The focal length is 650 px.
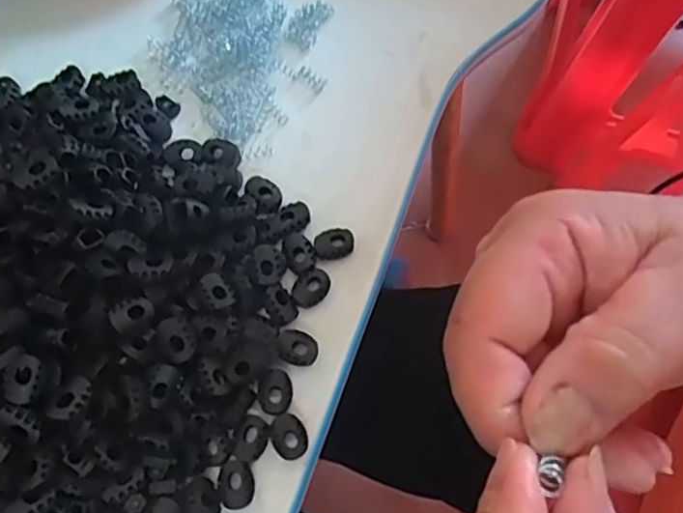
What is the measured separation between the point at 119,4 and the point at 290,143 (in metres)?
0.153

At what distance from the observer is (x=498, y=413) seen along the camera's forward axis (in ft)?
0.523

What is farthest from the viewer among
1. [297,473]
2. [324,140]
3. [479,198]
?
[479,198]

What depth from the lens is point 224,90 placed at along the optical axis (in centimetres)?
39.3

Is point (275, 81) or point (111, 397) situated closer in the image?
point (111, 397)

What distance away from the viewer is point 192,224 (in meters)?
0.328

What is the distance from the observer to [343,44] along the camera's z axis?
15.96 inches

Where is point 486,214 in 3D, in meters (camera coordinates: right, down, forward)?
(0.312, -0.090, 1.393)

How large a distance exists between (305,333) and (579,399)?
19.7 cm

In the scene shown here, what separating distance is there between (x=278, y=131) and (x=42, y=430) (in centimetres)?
20.4

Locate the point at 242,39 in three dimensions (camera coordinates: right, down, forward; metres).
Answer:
(-0.062, -0.137, 0.405)

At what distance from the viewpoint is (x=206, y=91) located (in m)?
0.394

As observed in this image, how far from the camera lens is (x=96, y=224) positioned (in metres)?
0.313

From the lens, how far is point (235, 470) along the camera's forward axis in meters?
0.311

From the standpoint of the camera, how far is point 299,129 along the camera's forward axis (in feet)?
1.268

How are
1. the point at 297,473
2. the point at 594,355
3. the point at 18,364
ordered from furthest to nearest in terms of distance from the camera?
1. the point at 297,473
2. the point at 18,364
3. the point at 594,355

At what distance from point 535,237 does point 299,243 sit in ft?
0.636

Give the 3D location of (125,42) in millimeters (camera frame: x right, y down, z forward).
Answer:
(-137, -135, 407)

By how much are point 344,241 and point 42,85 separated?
206 millimetres

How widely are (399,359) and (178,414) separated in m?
0.229

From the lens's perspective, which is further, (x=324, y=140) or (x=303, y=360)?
(x=324, y=140)

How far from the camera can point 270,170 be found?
37.4 centimetres

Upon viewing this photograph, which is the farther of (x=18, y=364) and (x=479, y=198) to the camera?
(x=479, y=198)
